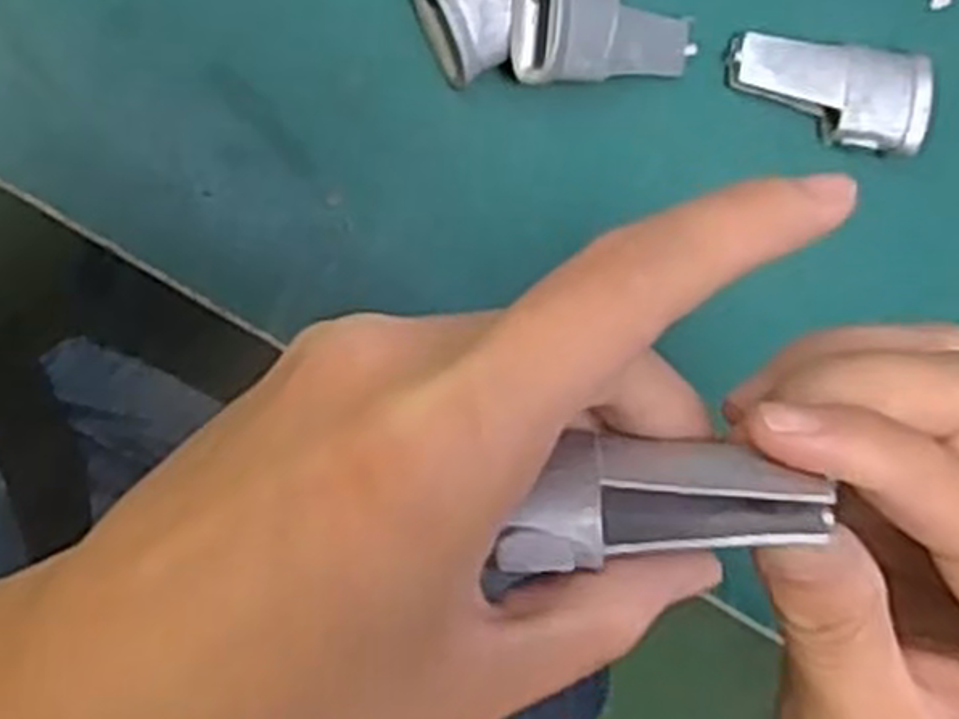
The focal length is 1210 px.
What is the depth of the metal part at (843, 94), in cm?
39.8
